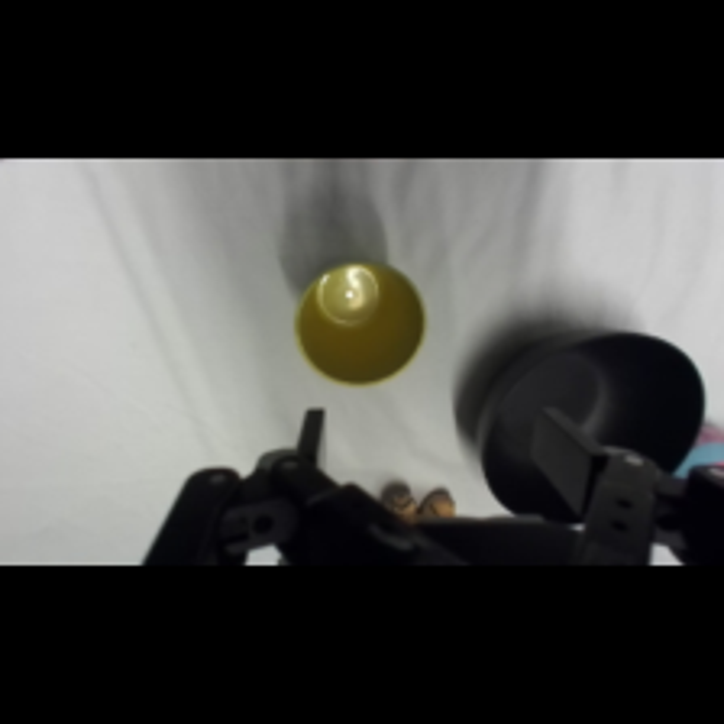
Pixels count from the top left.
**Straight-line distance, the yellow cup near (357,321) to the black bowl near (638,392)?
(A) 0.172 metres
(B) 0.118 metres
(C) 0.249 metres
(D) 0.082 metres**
C

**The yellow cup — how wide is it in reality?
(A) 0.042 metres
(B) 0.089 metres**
B

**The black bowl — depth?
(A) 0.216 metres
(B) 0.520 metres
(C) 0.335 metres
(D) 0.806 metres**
C

